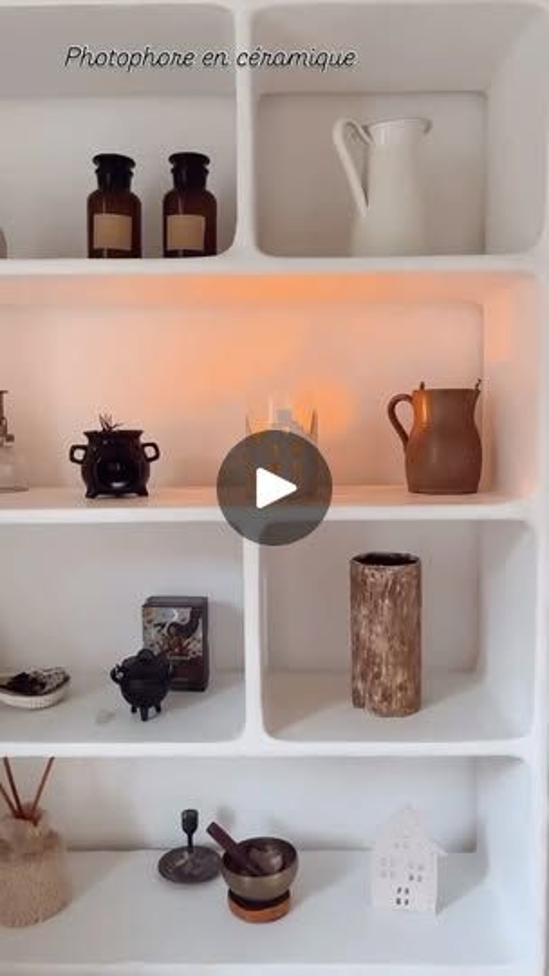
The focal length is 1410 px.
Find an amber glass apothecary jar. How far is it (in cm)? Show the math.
Location: (190, 208)
Opposite edges: (188, 152), (190, 255)
Apparent size = sqrt((190 - 188)**2 + (255 - 152)**2) = 103 px
Real size ~ 15.7 cm
Distance from the camera = focal length * real size / apparent size = 1410 * 15.7 / 103 = 214.9 cm
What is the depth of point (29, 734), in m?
2.135
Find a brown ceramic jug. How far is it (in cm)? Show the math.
Location: (441, 440)
Opposite edges: (432, 389), (448, 494)
Apparent size = sqrt((448 - 432)**2 + (494 - 389)**2) = 106 px
Real size ~ 16.2 cm
Distance from the camera = focal length * real size / apparent size = 1410 * 16.2 / 106 = 215.5 cm
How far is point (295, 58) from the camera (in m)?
2.164
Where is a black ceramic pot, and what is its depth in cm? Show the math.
Location: (114, 463)
Opposite edges: (71, 459), (156, 459)
Apparent size = 156 - 71 = 85 px
Real size ~ 13.1 cm
Distance from the camera = focal length * real size / apparent size = 1410 * 13.1 / 85 = 217.3 cm
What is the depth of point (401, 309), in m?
2.347
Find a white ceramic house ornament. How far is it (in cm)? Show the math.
Location: (405, 864)
Opposite edges: (405, 808), (407, 910)
Apparent size = sqrt((407 - 405)**2 + (910 - 808)**2) = 102 px
Real size ~ 16.1 cm
Distance from the camera = focal length * real size / apparent size = 1410 * 16.1 / 102 = 222.6 cm
